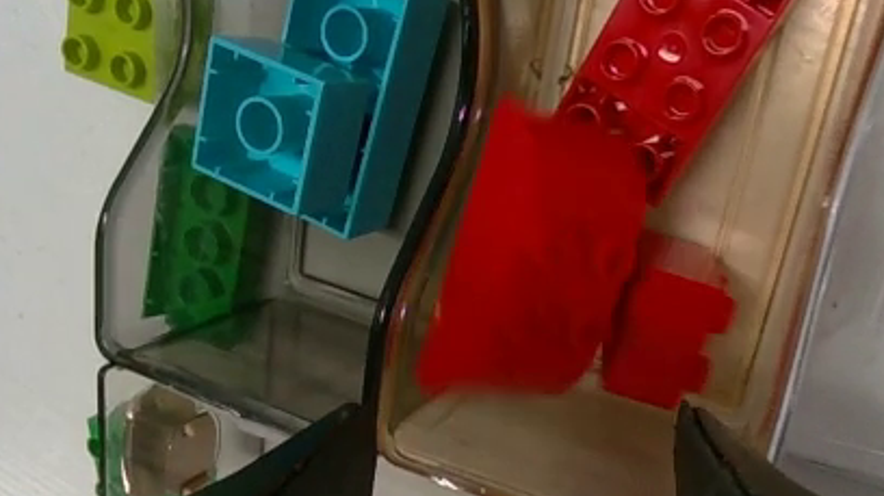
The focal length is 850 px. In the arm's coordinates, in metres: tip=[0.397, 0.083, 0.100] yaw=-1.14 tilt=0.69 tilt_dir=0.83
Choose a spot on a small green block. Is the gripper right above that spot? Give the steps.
Small green block: at (109, 44)
Where the gripper would land: (590, 356)
Gap right in the image ≈ -0.145 m
Gap up in the image ≈ 0.070 m
Image right, in the arm's axes = (cos(yaw), sin(yaw)) = (cos(-1.14), sin(-1.14)) = (0.418, -0.909)
Image up, in the arm's axes = (-sin(yaw), cos(yaw)) = (0.909, 0.418)
Move = gap right · image right + gap up · image up = -0.145 · (0.418, -0.909) + 0.070 · (0.909, 0.418) = (0.003, 0.161) m
Target = tip + move = (0.397, 0.083) + (0.003, 0.161) = (0.400, 0.244) m
Distance to move = √(0.003² + 0.161²) = 0.161 m
Lined up (within 0.02 m)? 0.161 ≥ 0.02, so no
